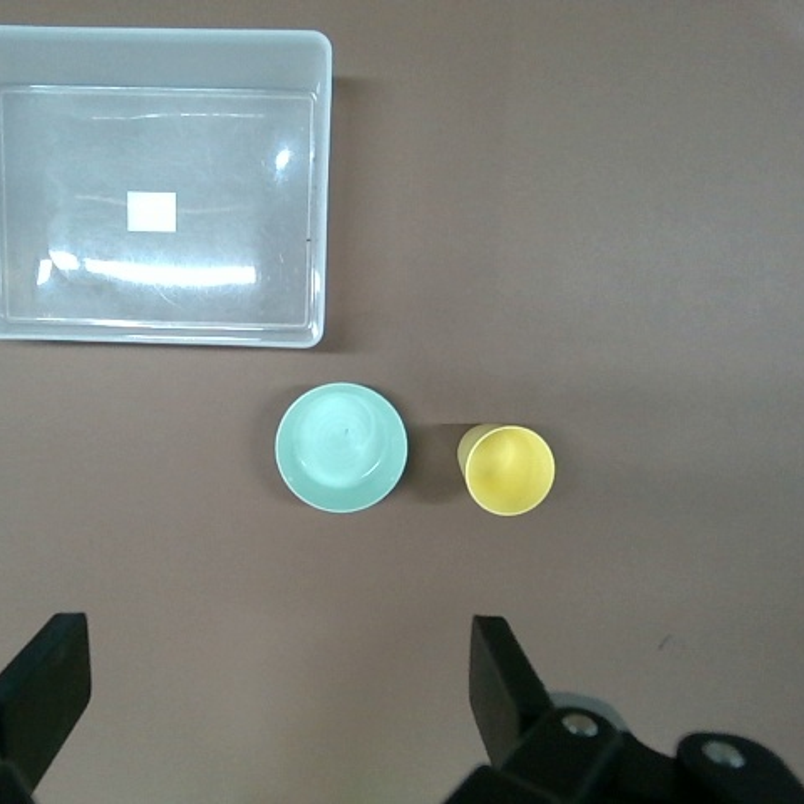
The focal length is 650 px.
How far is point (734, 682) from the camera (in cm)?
66.0
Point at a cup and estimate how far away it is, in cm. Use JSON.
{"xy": [511, 471], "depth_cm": 57.9}
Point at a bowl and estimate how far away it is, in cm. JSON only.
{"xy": [344, 446], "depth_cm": 63.2}
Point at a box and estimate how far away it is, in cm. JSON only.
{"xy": [126, 186], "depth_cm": 60.1}
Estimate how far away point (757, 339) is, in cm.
61.5
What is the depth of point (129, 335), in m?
0.597
